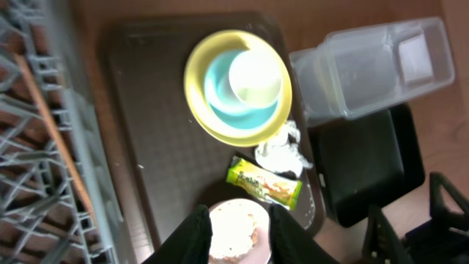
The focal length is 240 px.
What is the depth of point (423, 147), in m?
0.586
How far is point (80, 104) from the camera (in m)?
0.255
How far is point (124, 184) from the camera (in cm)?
32.1
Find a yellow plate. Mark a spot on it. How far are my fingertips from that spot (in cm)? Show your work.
Where the fingertips would meet: at (234, 216), depth ≈ 9.5 cm
Yellow plate: at (225, 40), depth ≈ 37.5 cm
Ahead = object depth - fingertip depth = 37.5 - 9.5 = 28.0 cm
Right of the fingertips ≈ -1.7 cm
Down from the fingertips ≈ -17.9 cm
Total distance = sqrt(ahead^2 + right^2 + down^2) = sqrt(28.0^2 + (-1.7)^2 + (-17.9)^2) = 33.3 cm
